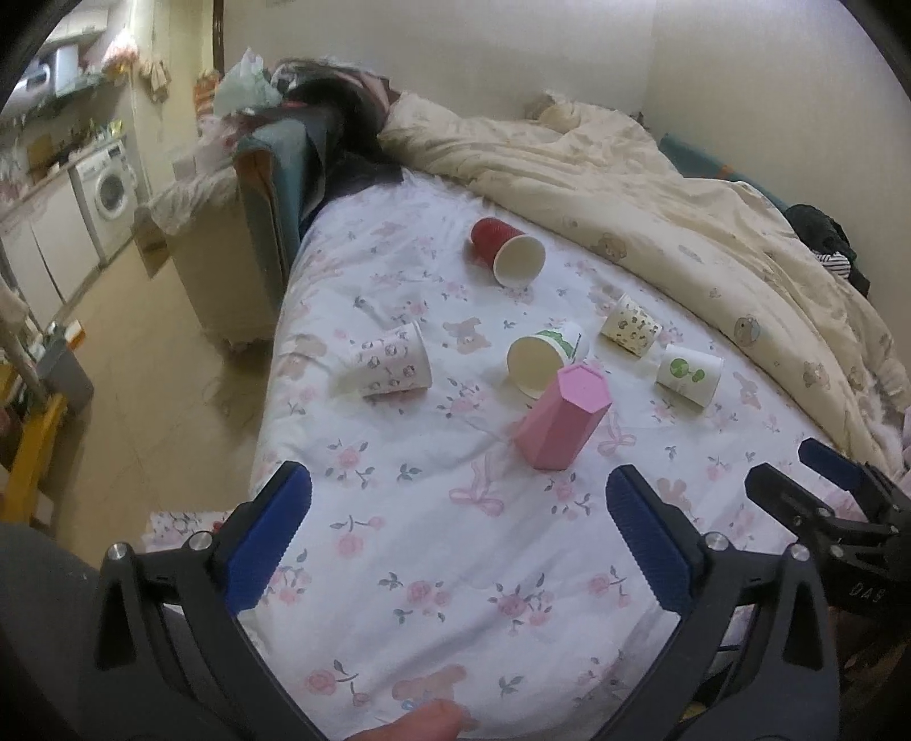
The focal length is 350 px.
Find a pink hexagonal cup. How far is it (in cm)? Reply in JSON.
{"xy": [574, 404], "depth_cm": 25.8}
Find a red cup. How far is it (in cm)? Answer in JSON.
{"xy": [513, 256], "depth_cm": 49.1}
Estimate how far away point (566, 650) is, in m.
0.189
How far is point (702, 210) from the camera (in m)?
0.710
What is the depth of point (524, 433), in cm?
31.6
